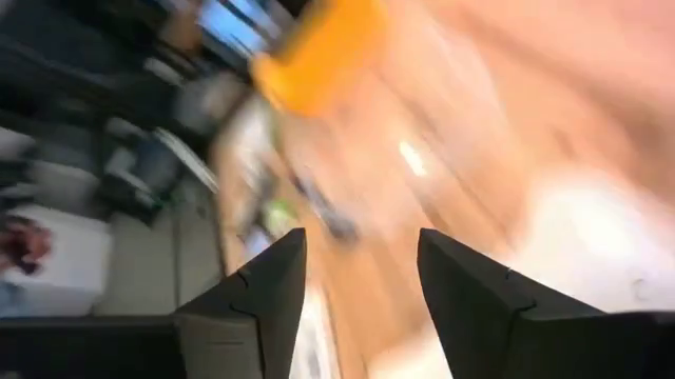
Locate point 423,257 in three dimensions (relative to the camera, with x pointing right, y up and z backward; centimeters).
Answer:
(2.6, -2.0, -10.1)

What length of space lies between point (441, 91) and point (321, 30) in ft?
0.89

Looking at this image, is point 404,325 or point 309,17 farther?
point 309,17

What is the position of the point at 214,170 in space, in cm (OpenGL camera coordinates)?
(-25.2, 4.2, -71.1)

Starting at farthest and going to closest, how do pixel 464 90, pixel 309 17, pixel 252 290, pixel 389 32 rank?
1. pixel 309 17
2. pixel 389 32
3. pixel 464 90
4. pixel 252 290

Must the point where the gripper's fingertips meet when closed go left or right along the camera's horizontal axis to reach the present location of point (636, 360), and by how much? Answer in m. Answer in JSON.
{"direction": "right", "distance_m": 0.024}

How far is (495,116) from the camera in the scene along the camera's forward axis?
0.32 meters

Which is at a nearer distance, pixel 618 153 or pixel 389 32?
pixel 618 153

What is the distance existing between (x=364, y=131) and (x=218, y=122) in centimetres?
46.2

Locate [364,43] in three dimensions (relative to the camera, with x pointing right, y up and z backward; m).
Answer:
(0.041, 0.212, -0.493)

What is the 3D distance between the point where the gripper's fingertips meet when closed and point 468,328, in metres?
0.04

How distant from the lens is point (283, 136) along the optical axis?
1.861 ft

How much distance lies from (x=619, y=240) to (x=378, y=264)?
200 millimetres

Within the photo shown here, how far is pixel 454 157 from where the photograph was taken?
1.099 feet

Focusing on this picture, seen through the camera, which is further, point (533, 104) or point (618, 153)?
point (533, 104)

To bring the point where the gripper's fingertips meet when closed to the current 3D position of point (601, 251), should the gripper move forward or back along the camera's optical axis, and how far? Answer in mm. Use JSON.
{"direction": "forward", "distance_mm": 121}

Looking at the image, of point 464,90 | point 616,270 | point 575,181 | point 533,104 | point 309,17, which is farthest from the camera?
point 309,17

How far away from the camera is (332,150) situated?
0.47 m

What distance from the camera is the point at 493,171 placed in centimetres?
30.3

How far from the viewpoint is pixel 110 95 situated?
28.48 inches

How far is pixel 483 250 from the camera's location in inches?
11.32

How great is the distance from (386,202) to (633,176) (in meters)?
0.21

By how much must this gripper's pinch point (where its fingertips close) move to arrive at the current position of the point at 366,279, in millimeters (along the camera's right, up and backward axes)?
(22, -75, -250)

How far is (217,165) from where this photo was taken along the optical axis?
2.329 ft

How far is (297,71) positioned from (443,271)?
0.54m

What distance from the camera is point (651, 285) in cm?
20.8

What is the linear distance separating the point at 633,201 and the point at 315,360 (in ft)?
1.04
